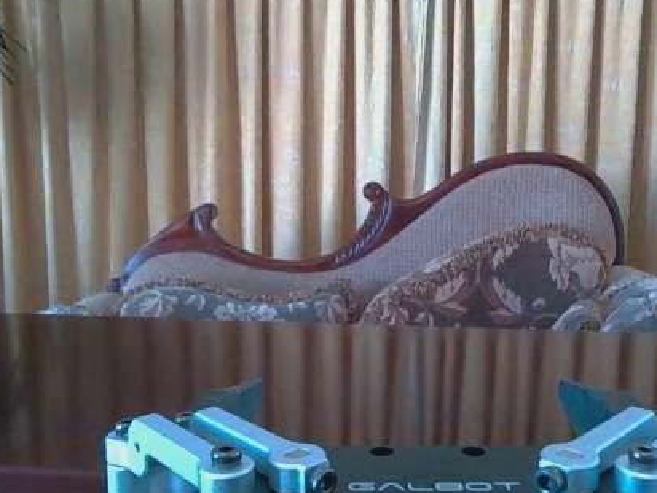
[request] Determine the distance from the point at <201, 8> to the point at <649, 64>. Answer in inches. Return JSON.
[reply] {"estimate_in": 71.4}
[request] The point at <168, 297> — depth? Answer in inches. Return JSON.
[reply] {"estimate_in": 73.9}
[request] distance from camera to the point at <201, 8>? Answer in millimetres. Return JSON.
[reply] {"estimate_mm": 2570}
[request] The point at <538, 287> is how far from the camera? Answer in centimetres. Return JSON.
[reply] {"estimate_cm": 169.8}
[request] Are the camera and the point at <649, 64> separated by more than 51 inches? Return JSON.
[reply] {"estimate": true}
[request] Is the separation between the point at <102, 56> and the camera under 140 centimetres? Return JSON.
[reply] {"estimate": false}
